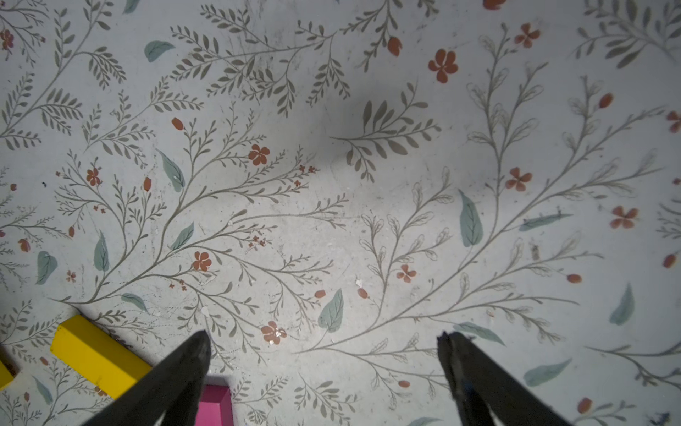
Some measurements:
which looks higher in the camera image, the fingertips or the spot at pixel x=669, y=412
The fingertips.

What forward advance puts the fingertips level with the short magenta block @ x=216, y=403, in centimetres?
Approx. 3.9 cm.

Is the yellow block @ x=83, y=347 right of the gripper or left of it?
Left.

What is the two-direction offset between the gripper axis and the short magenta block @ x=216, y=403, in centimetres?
8.9 cm to the left / 11.9 cm down.

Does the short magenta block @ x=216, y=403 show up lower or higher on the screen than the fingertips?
Lower.

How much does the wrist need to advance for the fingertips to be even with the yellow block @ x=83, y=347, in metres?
Approx. 0.061 m.

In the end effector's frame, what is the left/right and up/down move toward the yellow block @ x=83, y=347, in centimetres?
19.9 cm to the left / 9.0 cm down.

